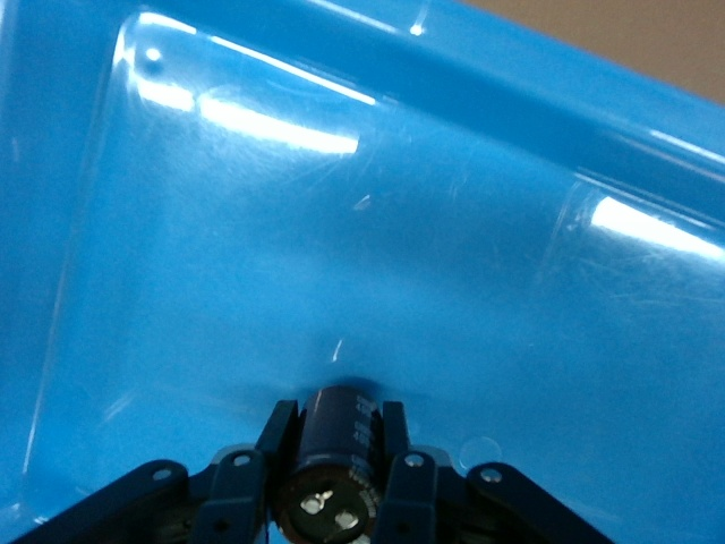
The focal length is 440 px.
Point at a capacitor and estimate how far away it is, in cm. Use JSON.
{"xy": [329, 499], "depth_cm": 10.7}
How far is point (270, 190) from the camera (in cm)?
15.0
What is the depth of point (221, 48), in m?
0.14
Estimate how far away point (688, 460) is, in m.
0.17
